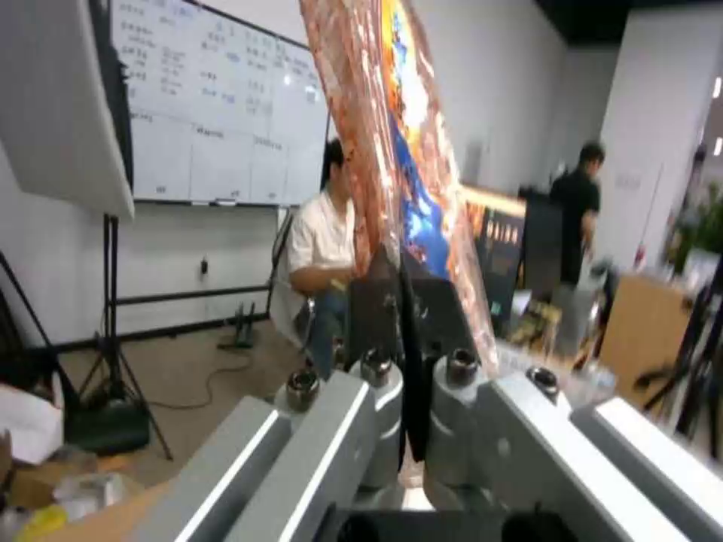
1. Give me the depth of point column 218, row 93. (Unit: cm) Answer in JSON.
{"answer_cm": 255.4}
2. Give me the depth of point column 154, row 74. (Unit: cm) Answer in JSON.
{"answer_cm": 224.8}
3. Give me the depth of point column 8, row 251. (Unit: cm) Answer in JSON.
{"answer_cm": 205.1}
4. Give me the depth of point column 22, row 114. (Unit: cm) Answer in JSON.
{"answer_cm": 120.2}
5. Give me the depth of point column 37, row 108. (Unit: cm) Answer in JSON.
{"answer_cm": 117.7}
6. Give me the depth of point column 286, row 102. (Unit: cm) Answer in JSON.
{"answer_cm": 292.4}
